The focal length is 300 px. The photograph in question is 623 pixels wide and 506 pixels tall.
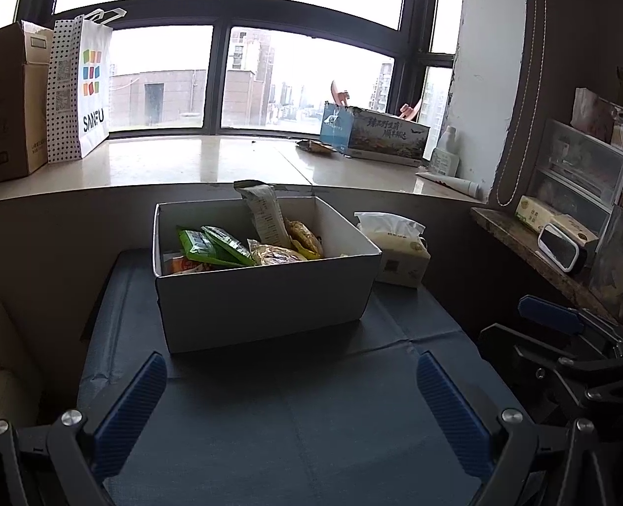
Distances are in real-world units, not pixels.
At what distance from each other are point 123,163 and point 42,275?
0.316 metres

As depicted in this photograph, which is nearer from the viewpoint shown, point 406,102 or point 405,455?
point 405,455

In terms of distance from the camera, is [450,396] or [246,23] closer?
[450,396]

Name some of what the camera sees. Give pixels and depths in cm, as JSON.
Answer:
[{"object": "dark blue cloth", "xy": [299, 441], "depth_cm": 27.3}, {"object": "white cardboard box", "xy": [264, 302], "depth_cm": 35.8}, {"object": "tall white packet", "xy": [267, 215], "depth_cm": 47.1}]

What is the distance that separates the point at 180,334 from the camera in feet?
1.077

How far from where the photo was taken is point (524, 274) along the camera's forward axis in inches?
40.38

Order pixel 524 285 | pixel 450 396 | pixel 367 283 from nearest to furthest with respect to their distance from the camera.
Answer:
pixel 450 396 < pixel 367 283 < pixel 524 285

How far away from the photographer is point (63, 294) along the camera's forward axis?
0.501m

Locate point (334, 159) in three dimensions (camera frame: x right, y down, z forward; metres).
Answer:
(0.069, -0.266, 0.839)

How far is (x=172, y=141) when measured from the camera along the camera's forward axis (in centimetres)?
81.2

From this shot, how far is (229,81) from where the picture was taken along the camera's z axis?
2.997 feet

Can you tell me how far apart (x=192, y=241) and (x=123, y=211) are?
0.213m

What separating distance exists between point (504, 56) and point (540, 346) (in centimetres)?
92.3

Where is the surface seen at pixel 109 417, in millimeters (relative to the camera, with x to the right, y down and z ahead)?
(-57, 47, 63)

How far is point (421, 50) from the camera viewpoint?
96.1 cm

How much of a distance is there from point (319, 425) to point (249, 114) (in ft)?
3.354

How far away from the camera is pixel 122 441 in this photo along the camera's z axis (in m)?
0.065

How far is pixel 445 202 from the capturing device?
0.717 meters
